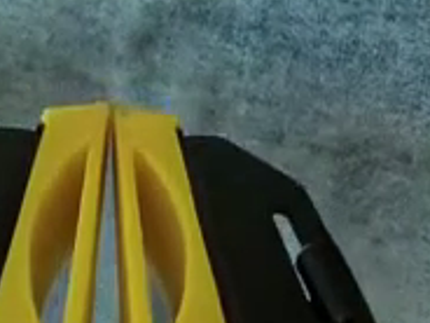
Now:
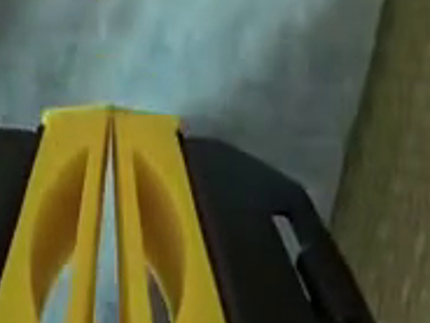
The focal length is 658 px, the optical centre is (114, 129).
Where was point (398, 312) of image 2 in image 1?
out of view
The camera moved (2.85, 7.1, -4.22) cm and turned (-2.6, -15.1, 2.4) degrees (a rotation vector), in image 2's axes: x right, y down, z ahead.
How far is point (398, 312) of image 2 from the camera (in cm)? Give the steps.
Same point in image 1: out of view, so can't triangulate
Estimated depth ≈ 15.9 cm
